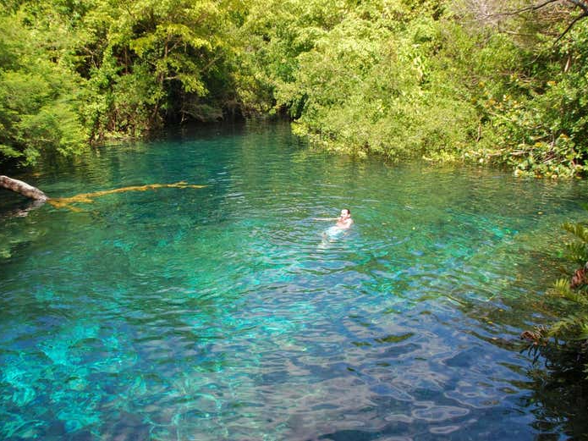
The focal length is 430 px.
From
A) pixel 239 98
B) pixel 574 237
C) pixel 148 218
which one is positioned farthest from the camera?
pixel 239 98

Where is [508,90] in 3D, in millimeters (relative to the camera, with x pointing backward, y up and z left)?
(-19399, 5813, -9540)

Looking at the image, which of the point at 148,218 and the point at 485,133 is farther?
the point at 485,133

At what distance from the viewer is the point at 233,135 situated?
109ft

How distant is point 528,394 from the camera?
17.2 feet

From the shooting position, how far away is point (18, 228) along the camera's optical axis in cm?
1161

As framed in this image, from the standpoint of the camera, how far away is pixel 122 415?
16.4ft

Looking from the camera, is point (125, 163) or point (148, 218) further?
point (125, 163)

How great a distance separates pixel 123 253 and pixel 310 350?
570 cm

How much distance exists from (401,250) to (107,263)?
6688 mm

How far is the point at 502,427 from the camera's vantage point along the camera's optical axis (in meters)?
4.74

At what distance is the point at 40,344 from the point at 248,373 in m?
3.34

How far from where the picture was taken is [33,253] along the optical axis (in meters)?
9.96

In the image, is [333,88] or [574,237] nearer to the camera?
[574,237]

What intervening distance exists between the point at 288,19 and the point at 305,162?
20.1 m

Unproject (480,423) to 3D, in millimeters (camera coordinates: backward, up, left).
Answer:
(-4832, -2261, -2080)

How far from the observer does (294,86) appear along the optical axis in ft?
95.6

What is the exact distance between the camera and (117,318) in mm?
7184

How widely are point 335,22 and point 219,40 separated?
359 inches

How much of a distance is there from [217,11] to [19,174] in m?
17.2

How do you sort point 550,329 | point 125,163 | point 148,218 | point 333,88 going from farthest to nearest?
1. point 333,88
2. point 125,163
3. point 148,218
4. point 550,329

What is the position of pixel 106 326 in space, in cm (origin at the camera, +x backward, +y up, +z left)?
(-697, -175, 310)

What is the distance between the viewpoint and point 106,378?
18.6 ft
